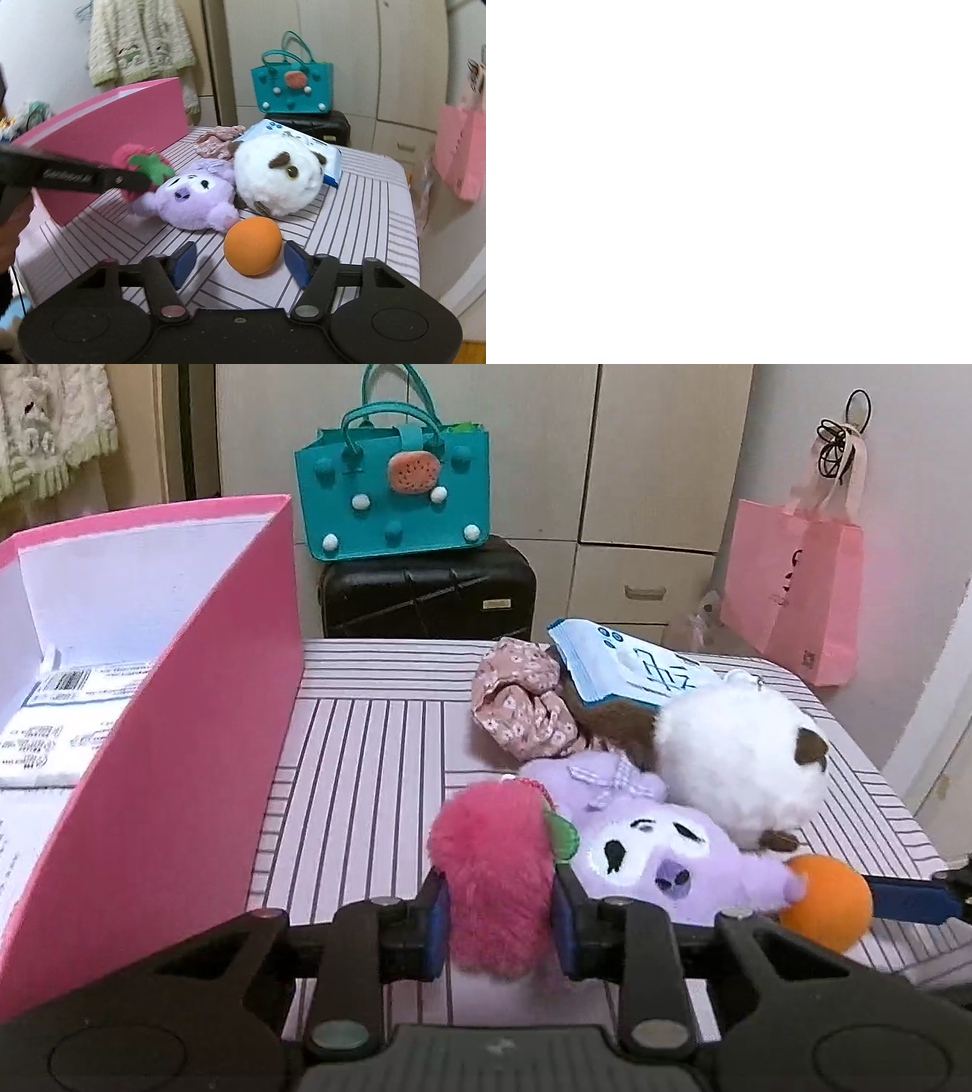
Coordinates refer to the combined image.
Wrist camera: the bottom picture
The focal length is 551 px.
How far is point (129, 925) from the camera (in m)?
0.098
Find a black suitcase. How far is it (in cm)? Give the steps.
Pixel: (428, 598)
Edges: (317, 587), (536, 587)
Span in the image = 536 - 317 = 219 px
Actual span ≈ 35.7 cm
Depth = focal length * actual span / span in the image = 551 * 35.7 / 219 = 89.8 cm
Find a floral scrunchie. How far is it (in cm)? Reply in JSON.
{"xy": [526, 708], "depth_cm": 25.8}
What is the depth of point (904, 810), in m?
0.275
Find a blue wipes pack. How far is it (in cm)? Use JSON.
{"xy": [636, 664], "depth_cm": 29.5}
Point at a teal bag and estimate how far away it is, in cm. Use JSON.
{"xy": [395, 496], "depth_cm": 77.5}
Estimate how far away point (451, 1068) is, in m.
0.053
